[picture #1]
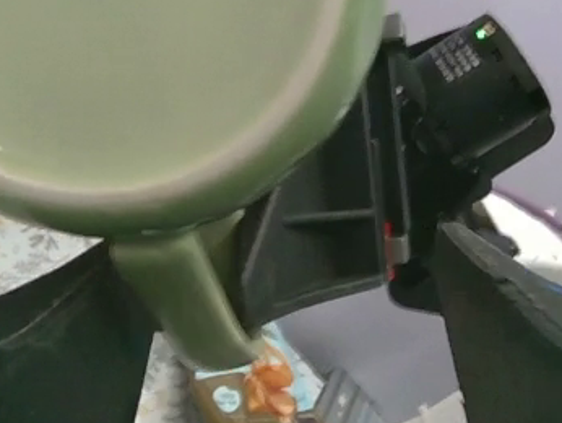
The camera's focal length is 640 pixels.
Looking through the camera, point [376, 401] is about 37.2 inches away.
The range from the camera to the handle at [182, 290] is 4.5 inches.
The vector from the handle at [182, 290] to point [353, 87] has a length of 1.9 inches.
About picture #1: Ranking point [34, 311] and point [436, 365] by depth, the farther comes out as point [436, 365].
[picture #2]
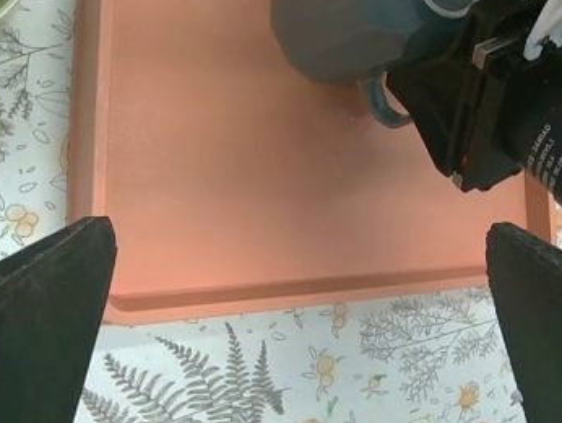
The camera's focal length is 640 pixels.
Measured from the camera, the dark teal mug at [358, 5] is 12.6 inches away.
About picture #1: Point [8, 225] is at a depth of 26.7 inches.
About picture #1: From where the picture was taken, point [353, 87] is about 3.6 inches away.
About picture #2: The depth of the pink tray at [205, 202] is 14.5 inches.
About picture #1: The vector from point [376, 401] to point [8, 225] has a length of 22.2 inches.
